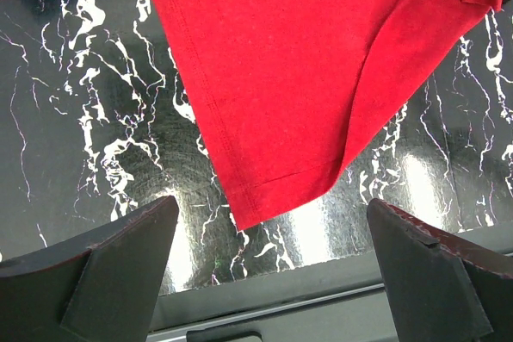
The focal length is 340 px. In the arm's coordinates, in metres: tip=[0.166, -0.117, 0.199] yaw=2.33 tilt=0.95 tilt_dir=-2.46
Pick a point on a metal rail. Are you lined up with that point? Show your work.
Metal rail: pixel (284, 309)
Where the gripper would land, going straight down: (252, 199)
Gap right in the image ≈ 0.035 m
Gap up in the image ≈ -0.112 m
Image right, in the arm's axes = (cos(yaw), sin(yaw)) = (cos(2.33), sin(2.33)) = (-0.688, 0.725)
Image up, in the arm's axes = (-sin(yaw), cos(yaw)) = (-0.725, -0.688)
Move = gap right × image right + gap up × image up = 0.035 × (-0.688, 0.725) + (-0.112) × (-0.725, -0.688) = (0.057, 0.102) m
Goal = tip + move = (0.166, -0.117) + (0.057, 0.102) = (0.223, -0.015) m
Distance to move = √(0.057² + 0.102²) = 0.117 m
Lined up (within 0.02 m)? 0.117 ≥ 0.02, so no
